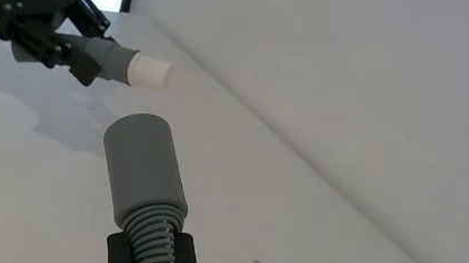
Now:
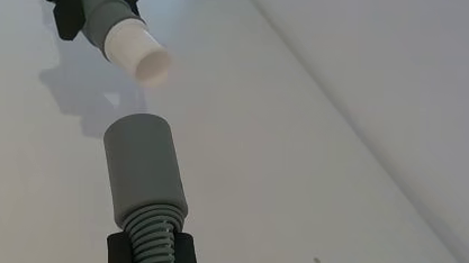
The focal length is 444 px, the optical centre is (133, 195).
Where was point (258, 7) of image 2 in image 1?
[178, 42]
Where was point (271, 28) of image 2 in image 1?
[192, 60]
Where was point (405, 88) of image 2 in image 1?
[316, 94]
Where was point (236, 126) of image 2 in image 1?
hidden
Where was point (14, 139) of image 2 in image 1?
out of view
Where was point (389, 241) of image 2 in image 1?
[325, 234]
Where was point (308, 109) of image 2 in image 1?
[235, 128]
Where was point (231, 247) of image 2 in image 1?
out of view
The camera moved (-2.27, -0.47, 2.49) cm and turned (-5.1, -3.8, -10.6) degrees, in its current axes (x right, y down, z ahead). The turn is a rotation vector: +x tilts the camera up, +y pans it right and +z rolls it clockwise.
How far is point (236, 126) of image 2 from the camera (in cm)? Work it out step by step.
In image 1: hidden, so can't triangulate
Depth ≈ 46.3 cm
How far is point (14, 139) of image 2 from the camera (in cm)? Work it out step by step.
In image 1: out of view, so can't triangulate
Depth ≈ 34.7 cm
